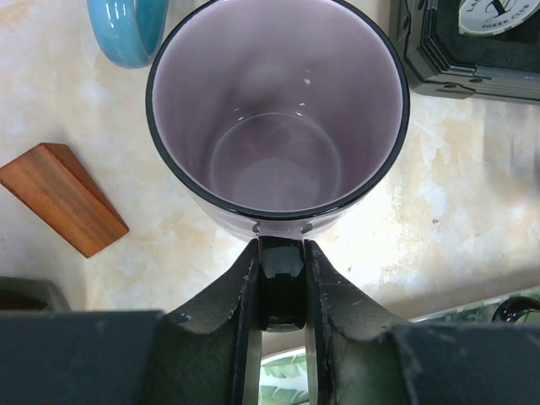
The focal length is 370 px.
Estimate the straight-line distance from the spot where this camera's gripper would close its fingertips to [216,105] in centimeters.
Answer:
7.2

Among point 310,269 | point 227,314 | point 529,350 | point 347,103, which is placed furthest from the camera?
point 347,103

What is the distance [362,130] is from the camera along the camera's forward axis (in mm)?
152

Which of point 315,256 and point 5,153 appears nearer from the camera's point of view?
point 315,256

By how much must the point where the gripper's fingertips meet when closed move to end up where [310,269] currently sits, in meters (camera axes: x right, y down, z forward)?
(0.006, 0.001, -0.040)

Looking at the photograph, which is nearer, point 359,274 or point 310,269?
point 310,269

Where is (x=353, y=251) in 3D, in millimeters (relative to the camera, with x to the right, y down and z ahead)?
(53, 31, 228)

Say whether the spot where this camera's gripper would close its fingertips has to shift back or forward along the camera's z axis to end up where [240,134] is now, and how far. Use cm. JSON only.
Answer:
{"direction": "forward", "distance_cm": 3.7}

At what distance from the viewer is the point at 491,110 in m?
0.23

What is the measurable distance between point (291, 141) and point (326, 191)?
3.2 centimetres

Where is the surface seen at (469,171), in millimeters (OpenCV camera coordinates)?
(129, -20, 230)

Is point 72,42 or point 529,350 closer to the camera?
point 529,350

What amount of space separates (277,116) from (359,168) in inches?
2.29

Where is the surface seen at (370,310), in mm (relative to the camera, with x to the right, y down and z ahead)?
(22, 23, 78)

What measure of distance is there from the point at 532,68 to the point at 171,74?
16.3 centimetres

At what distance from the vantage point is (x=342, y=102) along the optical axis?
16.0 centimetres

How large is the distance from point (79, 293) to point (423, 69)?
0.22m

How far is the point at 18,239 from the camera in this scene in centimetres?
20.8

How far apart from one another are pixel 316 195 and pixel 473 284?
0.478 ft

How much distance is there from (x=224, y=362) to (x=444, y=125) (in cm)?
22.0

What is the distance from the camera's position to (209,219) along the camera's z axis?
21.7 cm

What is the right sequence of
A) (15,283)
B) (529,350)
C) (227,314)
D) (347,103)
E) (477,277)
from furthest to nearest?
(477,277) → (15,283) → (347,103) → (227,314) → (529,350)

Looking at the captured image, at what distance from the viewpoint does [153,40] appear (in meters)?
0.14

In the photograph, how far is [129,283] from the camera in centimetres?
21.7

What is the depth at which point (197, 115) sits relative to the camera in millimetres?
155

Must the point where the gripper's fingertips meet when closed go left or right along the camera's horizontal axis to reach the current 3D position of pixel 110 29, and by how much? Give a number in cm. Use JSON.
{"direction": "left", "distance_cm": 5.9}

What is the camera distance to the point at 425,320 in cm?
23.1
